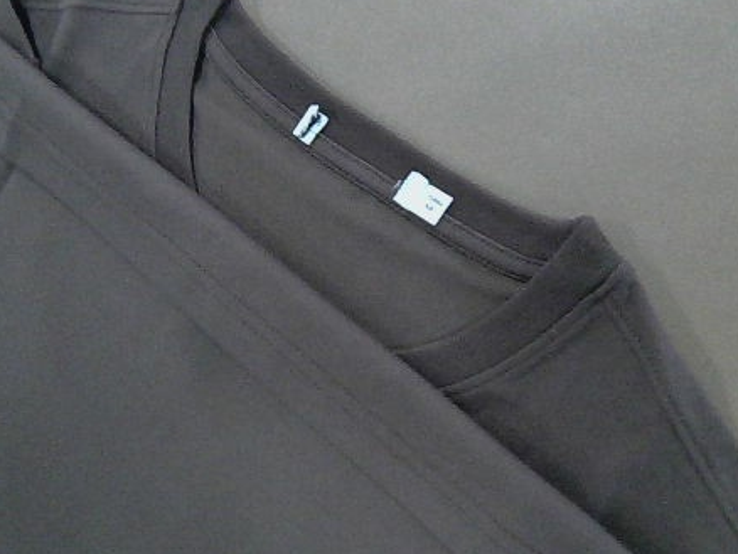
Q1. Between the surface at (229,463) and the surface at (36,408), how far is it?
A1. Looks like 0.10 m.

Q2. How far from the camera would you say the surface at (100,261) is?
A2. I'd estimate 0.33 m.

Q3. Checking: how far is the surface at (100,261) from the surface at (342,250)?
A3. That's roughly 0.11 m.

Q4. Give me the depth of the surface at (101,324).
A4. Estimated at 0.33 m.

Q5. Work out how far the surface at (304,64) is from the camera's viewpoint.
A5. I'd say 0.30 m.

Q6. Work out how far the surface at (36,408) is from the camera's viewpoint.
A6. I'd say 0.34 m.

